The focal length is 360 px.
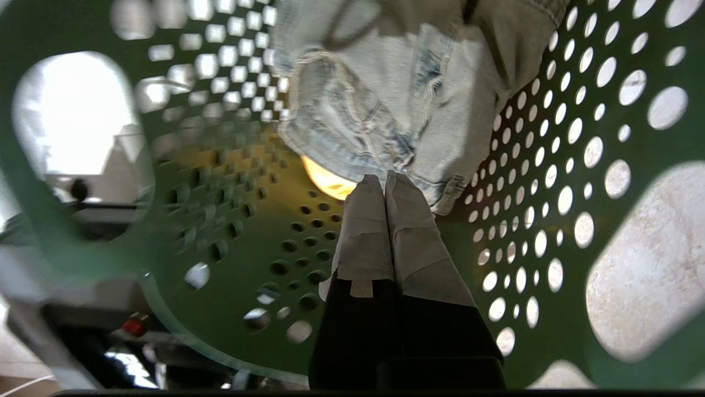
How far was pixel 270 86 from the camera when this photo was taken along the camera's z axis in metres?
0.367

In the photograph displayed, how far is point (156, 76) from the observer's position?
0.732ft

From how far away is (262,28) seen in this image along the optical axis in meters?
0.329

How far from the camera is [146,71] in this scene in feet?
0.701

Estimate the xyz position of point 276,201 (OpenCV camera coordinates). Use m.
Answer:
(-0.088, 0.002, 0.410)

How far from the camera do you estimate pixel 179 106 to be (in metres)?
0.253

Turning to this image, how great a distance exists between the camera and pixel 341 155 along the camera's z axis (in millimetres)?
420

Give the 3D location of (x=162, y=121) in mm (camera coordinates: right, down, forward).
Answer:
(-130, -53, 242)

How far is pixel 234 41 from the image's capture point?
0.304 meters

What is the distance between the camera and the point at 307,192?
1.486ft

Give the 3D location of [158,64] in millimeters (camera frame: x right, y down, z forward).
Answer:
(-122, -85, 222)

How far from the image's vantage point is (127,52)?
0.650 ft
